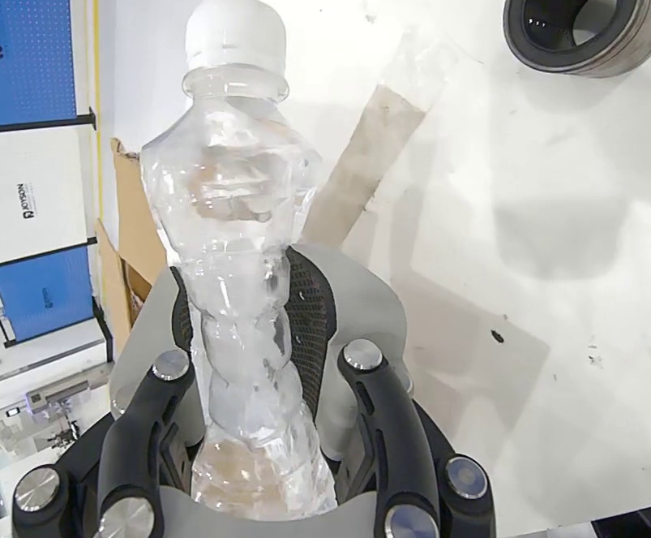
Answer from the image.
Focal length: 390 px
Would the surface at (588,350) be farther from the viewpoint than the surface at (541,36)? Yep.
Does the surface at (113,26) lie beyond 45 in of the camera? Yep.
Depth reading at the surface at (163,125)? Approximately 81.0 in.
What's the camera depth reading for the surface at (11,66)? Approximately 86.4 in.
